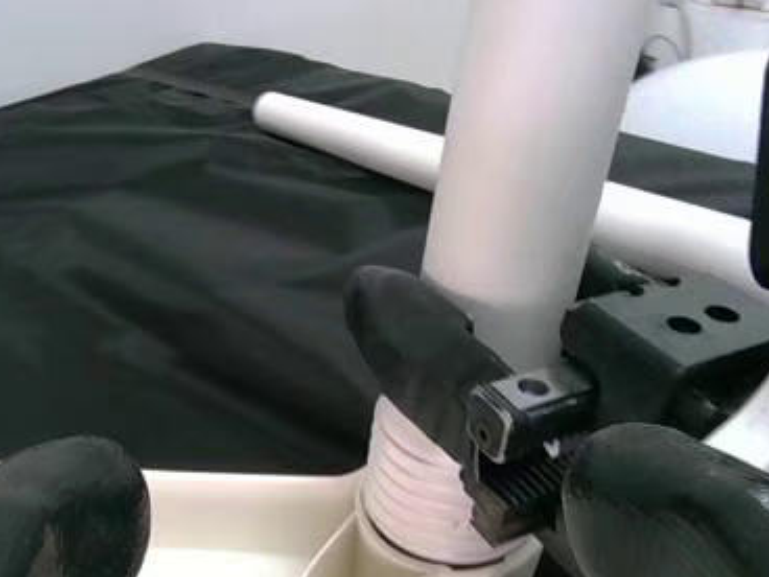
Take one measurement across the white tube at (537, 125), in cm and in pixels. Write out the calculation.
Physical size ≈ 3.5 cm
Edges: (452, 103), (613, 145)
Size in pixels = √((613 − 452)² + (145 − 103)²) = 166 px
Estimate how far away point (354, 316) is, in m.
0.218
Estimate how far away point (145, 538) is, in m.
0.099
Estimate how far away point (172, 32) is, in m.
0.801
